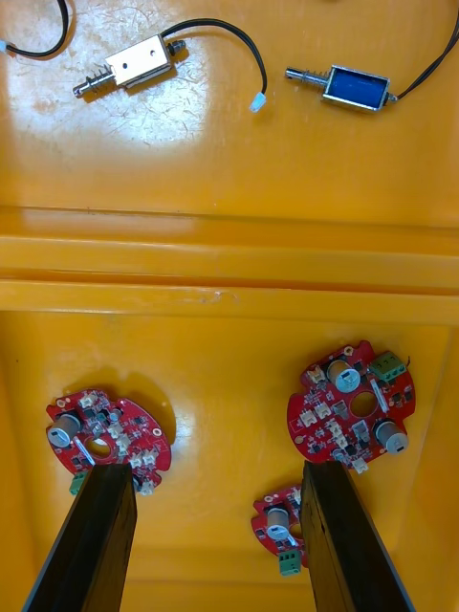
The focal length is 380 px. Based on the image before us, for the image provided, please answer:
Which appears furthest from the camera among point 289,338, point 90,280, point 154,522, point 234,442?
point 154,522

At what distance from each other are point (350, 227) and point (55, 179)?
0.574ft

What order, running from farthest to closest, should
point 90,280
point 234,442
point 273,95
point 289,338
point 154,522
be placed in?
point 154,522 > point 234,442 > point 289,338 > point 273,95 > point 90,280

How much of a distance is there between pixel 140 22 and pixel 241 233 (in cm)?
12.2

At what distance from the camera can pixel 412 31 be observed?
0.629 feet

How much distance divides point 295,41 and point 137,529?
1.172 ft

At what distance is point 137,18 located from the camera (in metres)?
0.191

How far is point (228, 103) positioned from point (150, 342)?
152 mm

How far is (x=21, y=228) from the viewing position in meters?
0.180

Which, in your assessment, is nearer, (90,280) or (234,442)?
(90,280)

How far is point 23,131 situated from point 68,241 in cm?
9.4

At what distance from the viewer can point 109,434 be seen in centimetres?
26.0

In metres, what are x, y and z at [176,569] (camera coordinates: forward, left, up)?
(0.317, 0.038, -0.233)

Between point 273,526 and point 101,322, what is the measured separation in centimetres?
19.2

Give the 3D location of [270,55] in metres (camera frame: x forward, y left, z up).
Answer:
(0.196, -0.026, 0.127)

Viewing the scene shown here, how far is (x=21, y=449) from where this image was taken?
0.921 ft

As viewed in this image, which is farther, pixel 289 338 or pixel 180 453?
pixel 180 453

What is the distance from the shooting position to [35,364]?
25.6 centimetres

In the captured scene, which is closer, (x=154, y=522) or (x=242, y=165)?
(x=242, y=165)

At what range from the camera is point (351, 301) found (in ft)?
0.563

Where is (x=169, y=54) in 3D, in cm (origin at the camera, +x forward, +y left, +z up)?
(19.6, 2.7, 12.7)

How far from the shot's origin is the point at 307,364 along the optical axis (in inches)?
9.94

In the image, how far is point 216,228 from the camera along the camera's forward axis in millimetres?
201
